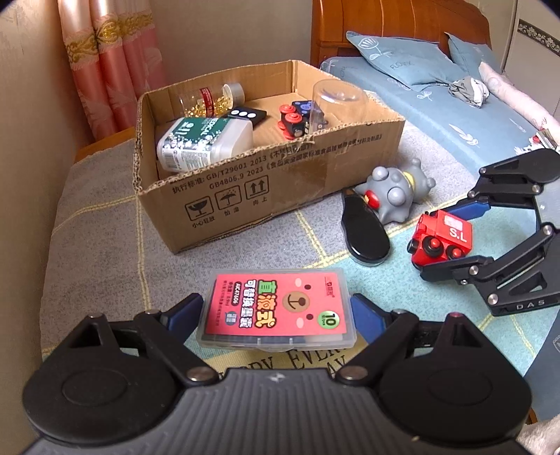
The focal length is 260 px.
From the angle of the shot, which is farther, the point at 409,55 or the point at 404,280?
the point at 409,55

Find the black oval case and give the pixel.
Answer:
(364, 231)

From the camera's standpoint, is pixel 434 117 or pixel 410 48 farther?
pixel 410 48

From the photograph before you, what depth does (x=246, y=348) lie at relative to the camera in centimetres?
13.2

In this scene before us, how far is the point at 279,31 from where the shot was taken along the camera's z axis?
0.965m

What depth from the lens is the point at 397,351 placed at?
68 mm

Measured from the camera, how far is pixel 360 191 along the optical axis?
0.822 feet

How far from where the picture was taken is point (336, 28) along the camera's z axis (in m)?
0.876

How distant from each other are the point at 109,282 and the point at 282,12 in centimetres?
129.4

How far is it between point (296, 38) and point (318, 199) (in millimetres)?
1210

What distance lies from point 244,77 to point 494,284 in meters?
0.404

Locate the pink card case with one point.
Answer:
[277, 310]

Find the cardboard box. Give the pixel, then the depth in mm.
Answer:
(266, 189), 211 mm

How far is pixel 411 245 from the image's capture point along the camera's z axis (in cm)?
19.3

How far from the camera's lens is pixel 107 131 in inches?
17.15

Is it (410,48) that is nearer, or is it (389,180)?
(389,180)

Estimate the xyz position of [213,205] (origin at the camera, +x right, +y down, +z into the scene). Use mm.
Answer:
(-49, -23, 197)

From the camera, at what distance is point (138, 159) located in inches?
7.08

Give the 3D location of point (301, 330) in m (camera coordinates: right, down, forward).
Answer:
(0.013, 0.051, 0.134)

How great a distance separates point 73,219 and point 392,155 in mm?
371
